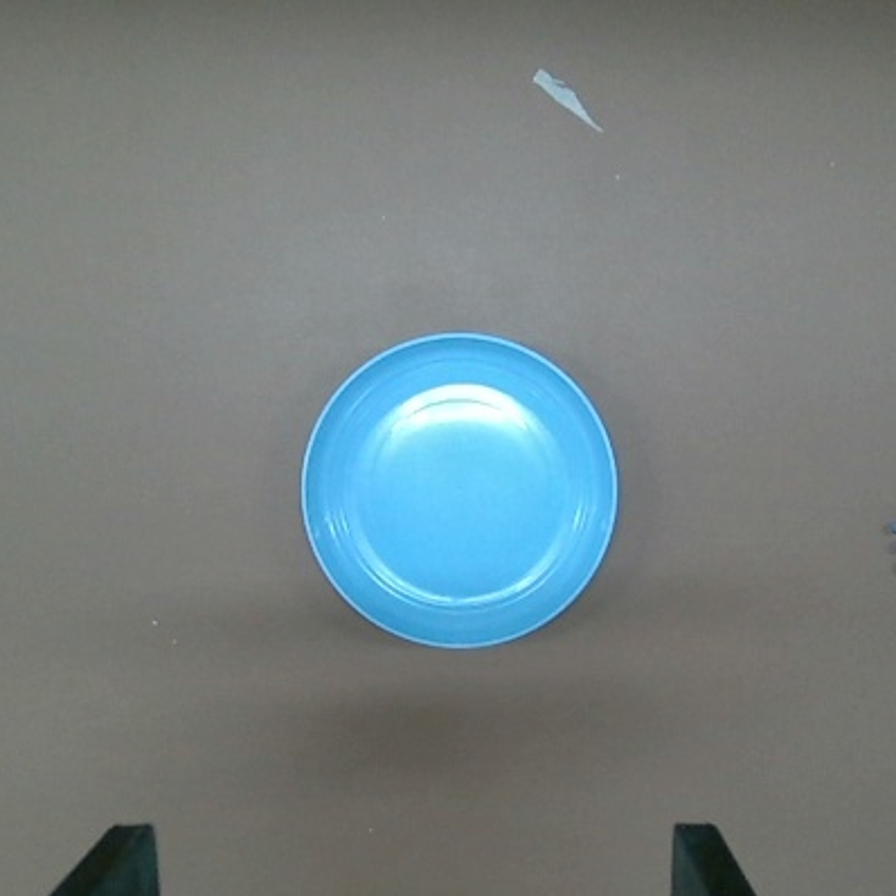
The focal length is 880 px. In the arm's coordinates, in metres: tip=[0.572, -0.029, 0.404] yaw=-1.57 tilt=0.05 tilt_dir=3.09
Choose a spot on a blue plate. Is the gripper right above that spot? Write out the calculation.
Blue plate: pixel (455, 491)
Where the gripper would land: (459, 525)
Gap right in the image ≈ -0.001 m
Gap up in the image ≈ 0.021 m
Image right, in the arm's axes = (cos(yaw), sin(yaw)) = (cos(-1.57), sin(-1.57)) = (0.001, -1.000)
Image up, in the arm's axes = (-sin(yaw), cos(yaw)) = (1.000, 0.001)
Move = gap right × image right + gap up × image up = -0.001 × (0.001, -1.000) + 0.021 × (1.000, 0.001) = (0.021, 0.001) m
Goal = tip + move = (0.572, -0.029) + (0.021, 0.001) = (0.593, -0.028) m
Length of the move = √(0.021² + 0.001²) = 0.021 m
Lined up (within 0.02 m)? 0.021 ≥ 0.02, so no
